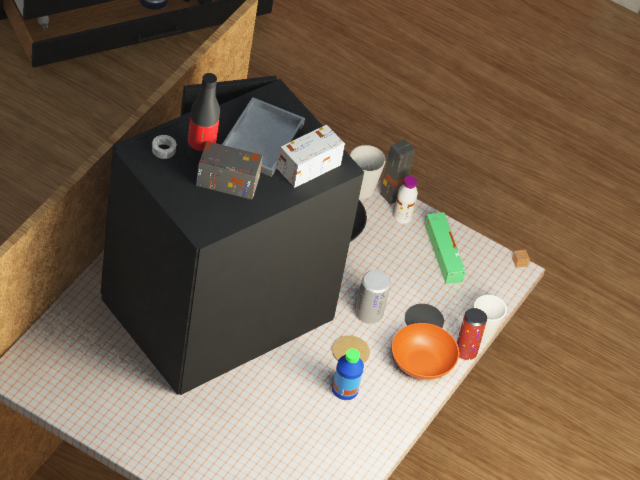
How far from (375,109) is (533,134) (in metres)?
0.46

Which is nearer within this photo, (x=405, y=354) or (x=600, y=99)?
(x=405, y=354)

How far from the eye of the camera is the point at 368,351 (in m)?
5.46

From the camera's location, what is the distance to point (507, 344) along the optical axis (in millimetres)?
6373

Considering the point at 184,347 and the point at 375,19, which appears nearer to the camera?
the point at 184,347

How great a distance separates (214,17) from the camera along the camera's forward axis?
6.96 meters

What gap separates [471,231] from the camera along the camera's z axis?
5.74 metres

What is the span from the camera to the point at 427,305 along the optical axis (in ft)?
18.28

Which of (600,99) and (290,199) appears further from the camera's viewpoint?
(600,99)

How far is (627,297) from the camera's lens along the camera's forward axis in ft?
21.43

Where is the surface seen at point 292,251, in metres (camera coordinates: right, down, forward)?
(-0.059, 0.025, 5.179)

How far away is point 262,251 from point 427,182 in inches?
66.09

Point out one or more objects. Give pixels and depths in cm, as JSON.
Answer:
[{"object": "box", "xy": [445, 248], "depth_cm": 564.2}, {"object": "cup", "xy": [493, 313], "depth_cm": 554.3}]

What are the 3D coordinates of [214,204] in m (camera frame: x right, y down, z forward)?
(-0.221, -0.074, 5.024)

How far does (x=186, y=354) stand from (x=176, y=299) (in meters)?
0.15

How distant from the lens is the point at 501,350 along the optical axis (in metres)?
6.36

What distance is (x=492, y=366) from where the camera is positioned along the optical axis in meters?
6.32

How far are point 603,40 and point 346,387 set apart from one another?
86.90 inches
